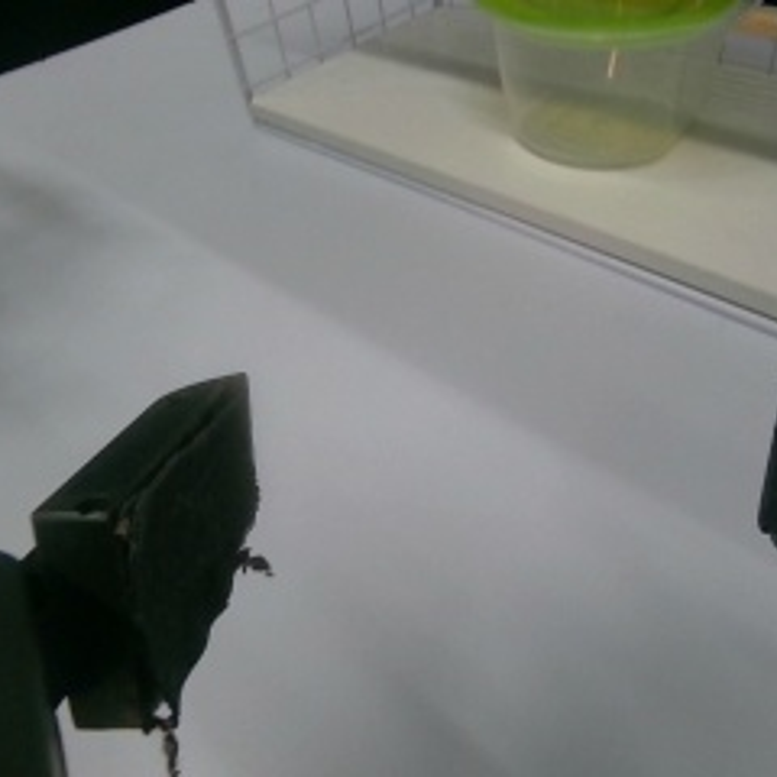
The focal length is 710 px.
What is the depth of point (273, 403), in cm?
23.5
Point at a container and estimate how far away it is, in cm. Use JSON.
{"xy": [603, 59], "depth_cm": 25.3}
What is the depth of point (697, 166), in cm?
28.6
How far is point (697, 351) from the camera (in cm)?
23.4
